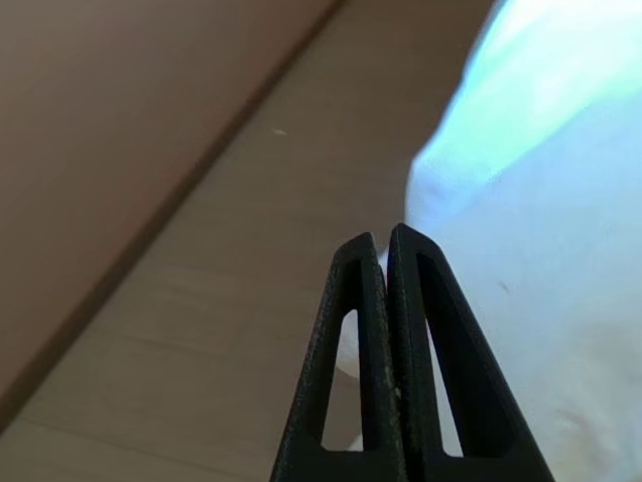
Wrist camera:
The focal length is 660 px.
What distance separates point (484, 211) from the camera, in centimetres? 46 centimetres
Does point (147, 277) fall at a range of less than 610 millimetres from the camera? no
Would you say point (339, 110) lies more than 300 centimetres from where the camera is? no
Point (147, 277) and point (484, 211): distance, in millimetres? 869 millimetres
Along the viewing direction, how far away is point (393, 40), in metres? 1.99 metres
